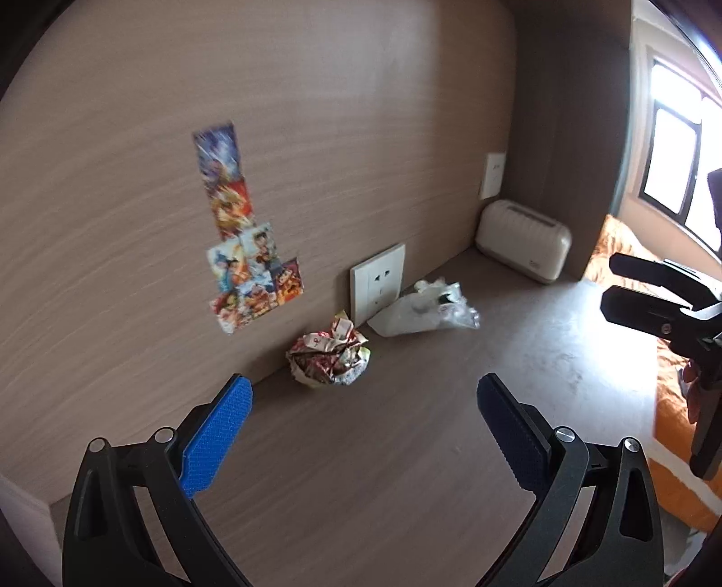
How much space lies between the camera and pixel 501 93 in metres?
0.32

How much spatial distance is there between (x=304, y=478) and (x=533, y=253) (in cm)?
45.8

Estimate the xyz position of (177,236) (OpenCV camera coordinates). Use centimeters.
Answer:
(-12.2, -4.4, 15.2)

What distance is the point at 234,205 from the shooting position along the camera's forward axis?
172 millimetres

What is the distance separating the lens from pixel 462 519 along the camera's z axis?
0.17 m

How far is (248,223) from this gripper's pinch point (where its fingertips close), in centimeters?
13.6

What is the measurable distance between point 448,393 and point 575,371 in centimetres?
18.8

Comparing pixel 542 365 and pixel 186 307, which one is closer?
pixel 186 307

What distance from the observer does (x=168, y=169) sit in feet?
0.41

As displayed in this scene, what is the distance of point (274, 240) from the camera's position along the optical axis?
0.21 m

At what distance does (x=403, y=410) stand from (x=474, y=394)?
0.260ft

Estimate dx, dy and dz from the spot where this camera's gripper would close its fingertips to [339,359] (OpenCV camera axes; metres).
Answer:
(-0.019, 0.017, 0.121)

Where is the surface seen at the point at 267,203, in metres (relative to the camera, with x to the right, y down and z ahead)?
(-0.069, -0.074, 0.190)

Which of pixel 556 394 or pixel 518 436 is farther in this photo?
pixel 556 394

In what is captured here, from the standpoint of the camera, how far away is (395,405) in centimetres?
26.0

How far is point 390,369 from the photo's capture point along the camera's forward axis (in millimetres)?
294

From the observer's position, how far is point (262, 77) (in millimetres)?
131

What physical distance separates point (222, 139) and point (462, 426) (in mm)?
308

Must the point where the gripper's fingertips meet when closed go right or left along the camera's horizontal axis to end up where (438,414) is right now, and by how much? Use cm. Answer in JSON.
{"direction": "right", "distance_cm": 7.7}

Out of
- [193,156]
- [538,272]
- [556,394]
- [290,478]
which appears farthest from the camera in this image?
[538,272]

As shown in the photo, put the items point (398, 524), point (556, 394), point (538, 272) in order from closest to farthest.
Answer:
point (398, 524) → point (556, 394) → point (538, 272)

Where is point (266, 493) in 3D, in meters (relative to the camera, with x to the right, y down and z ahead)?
(-0.080, 0.162, 0.187)

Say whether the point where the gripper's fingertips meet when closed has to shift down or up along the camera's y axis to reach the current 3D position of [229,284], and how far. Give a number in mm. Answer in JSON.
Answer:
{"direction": "up", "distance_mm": 49}

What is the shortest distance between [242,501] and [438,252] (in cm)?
41.0

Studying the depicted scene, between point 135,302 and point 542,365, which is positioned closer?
point 135,302

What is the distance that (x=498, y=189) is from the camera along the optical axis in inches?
18.18

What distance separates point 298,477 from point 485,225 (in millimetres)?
470
